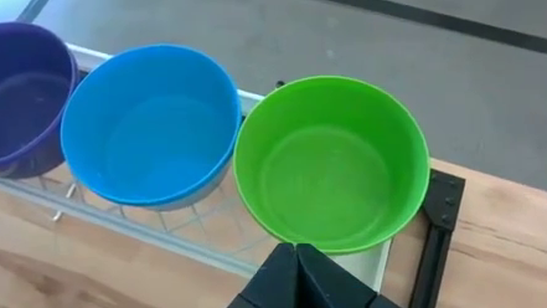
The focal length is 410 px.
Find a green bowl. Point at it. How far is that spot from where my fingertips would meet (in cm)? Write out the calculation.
Where the fingertips would meet: pixel (305, 267), depth ≈ 10.9 cm
Green bowl: pixel (331, 153), depth ≈ 28.7 cm
Forward = object depth − fingertip depth = 28.7 − 10.9 = 17.8 cm
Right of the fingertips ≈ 3.6 cm
Down from the fingertips ≈ -5.0 cm
Straight-line distance = √(forward² + right² + down²) = √(17.8² + 3.6² + (-5.0)²) = 18.8 cm
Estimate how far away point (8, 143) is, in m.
0.311
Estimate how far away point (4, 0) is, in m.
1.747
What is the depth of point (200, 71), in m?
0.280
